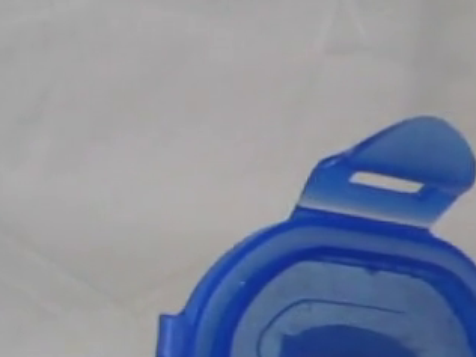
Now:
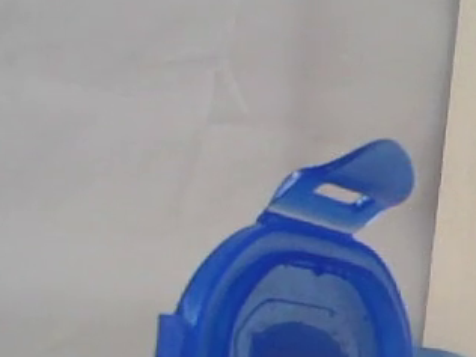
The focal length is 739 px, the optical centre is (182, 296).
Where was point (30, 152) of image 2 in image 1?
[146, 79]
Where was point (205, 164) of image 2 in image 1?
[326, 96]
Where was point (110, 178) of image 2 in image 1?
[226, 108]
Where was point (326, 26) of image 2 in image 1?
out of view
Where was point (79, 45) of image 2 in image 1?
out of view
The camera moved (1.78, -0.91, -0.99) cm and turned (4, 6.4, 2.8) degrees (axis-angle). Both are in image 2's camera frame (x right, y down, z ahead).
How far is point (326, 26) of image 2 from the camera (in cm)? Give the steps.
Match in image 1: out of view, so can't triangulate
Depth by eye ~ 53.6 cm
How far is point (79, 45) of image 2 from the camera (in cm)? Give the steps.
Match in image 1: out of view, so can't triangulate
Depth by eye ~ 52.1 cm
